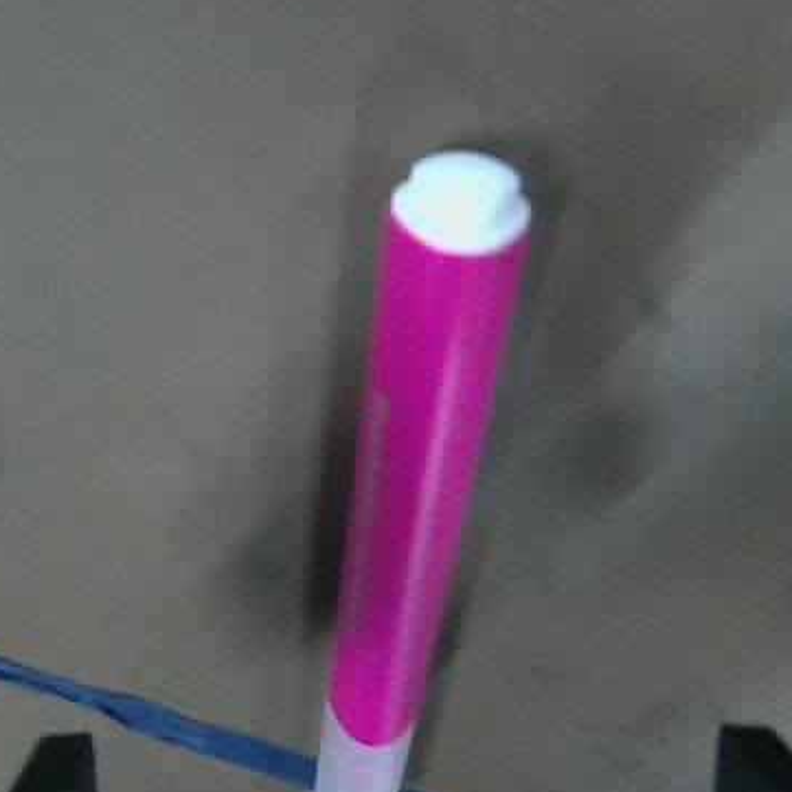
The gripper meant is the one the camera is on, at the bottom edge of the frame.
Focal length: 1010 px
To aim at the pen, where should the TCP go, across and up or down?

Just 0.2 centimetres right and 4.3 centimetres up.

